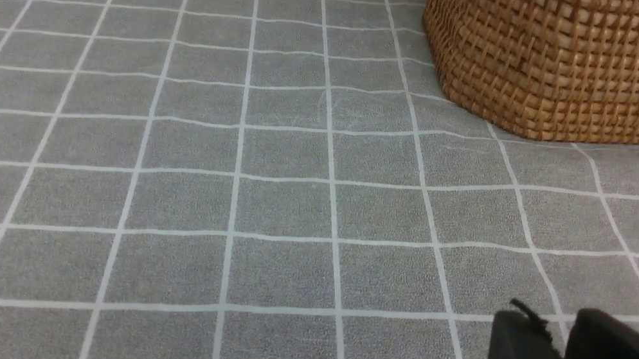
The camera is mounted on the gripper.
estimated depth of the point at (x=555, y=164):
12.7 in.
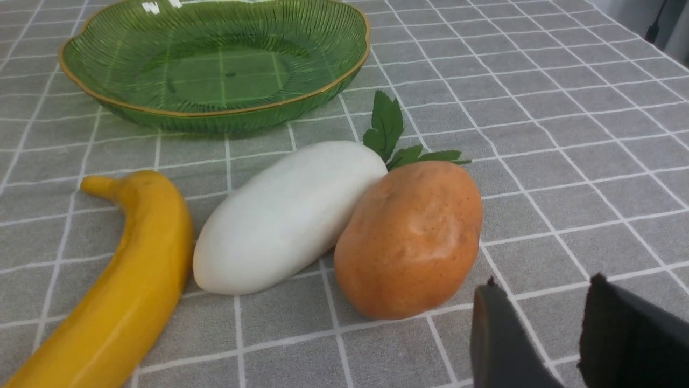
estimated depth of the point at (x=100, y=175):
13.3 in.
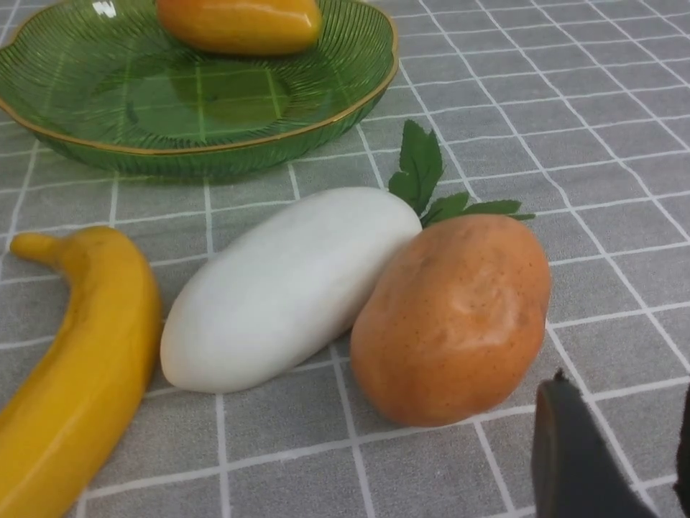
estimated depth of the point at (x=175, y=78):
18.6 in.
